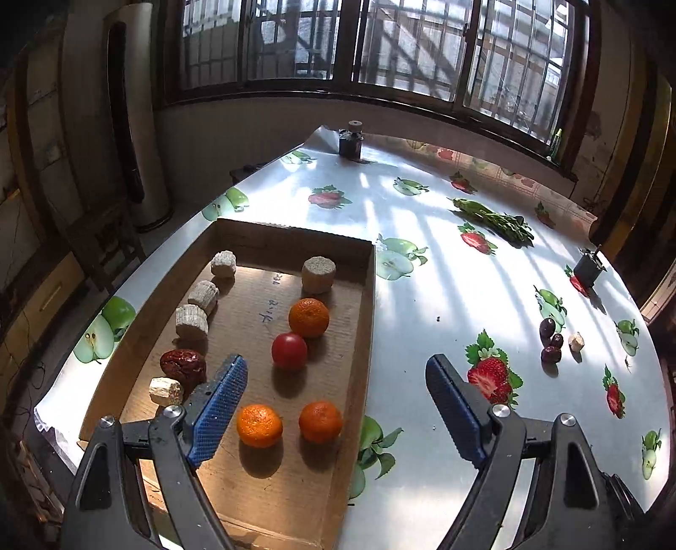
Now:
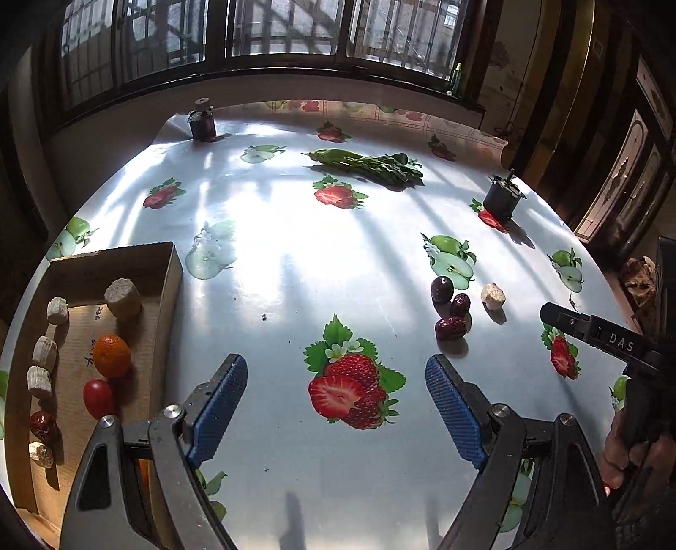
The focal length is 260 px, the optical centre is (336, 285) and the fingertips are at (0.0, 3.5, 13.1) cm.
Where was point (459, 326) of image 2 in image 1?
[557, 354]
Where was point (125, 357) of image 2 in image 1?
[326, 322]
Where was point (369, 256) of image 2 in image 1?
[501, 293]
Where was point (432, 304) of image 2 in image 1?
[539, 337]
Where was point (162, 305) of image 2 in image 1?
[368, 291]
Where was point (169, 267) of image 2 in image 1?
[370, 261]
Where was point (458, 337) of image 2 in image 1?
[554, 363]
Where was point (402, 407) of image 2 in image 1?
[520, 400]
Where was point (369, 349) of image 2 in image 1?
[503, 357]
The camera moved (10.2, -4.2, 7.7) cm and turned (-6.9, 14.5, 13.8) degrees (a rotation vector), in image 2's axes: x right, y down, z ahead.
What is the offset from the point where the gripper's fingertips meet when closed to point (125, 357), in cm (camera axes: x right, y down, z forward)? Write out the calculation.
Same point in image 1: (326, 322)
Lens distortion: too large to triangulate
Depth by eye ≈ 14.5 cm
Right of the camera ≈ -16.3 cm
Down from the camera ≈ 5.5 cm
From the fingertips = (right, down, depth) − fingertips = (-16.3, 5.5, 14.5) − (0.0, 3.5, 13.1) = (-16.3, 2.0, 1.4) cm
Is that point where the fingertips would close? no
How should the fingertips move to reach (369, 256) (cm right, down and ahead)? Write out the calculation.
Same point in image 1: (501, 293)
Lens distortion: too large to triangulate
Depth by eye ≈ 27.2 cm
Right of the camera = (x − centre x) × depth / focal length = (369 − 336) × 27.2 / 260 = 3.5 cm
Down from the camera = (y − centre y) × depth / focal length = (256 − 285) × 27.2 / 260 = -3.0 cm
From the fingertips = (right, down, depth) − fingertips = (3.5, -3.0, 27.2) − (0.0, 3.5, 13.1) = (3.5, -6.5, 14.1) cm
Is that point where the fingertips would close? no
